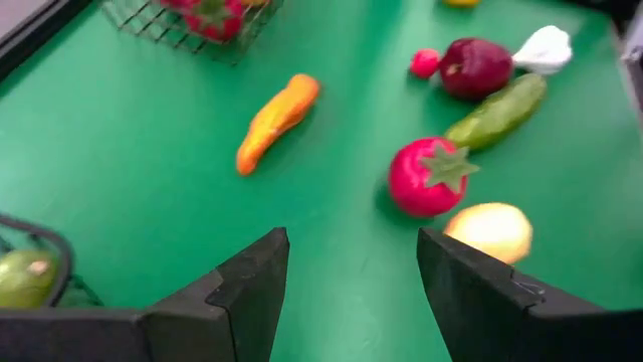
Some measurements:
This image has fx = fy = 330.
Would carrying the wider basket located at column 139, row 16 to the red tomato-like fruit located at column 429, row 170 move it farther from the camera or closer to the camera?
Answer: closer
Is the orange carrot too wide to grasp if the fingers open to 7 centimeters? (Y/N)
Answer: N
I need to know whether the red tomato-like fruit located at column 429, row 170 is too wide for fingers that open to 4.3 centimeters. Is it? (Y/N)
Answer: Y
